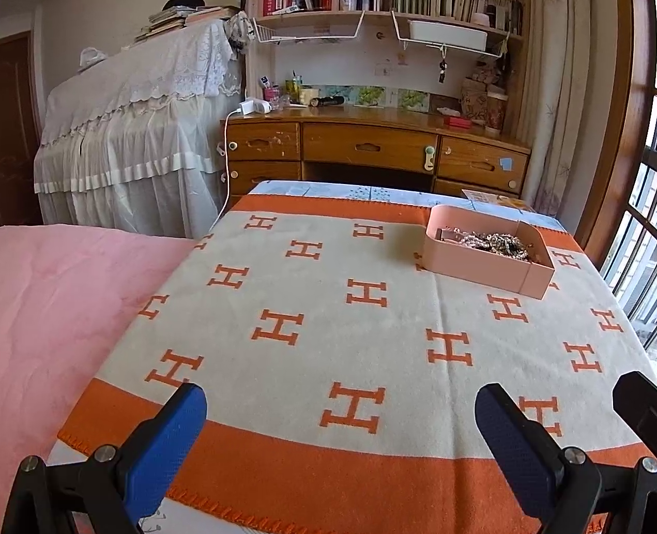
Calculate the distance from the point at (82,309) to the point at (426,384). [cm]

About 66.1 cm.

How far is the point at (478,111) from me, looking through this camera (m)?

I'd say 1.185 m.

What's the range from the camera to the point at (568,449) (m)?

Close to 0.057 m.

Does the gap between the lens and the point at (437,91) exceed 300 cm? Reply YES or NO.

NO

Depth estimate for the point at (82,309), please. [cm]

Looks like 51.8 cm.

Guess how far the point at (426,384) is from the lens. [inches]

10.1 in, roughly.

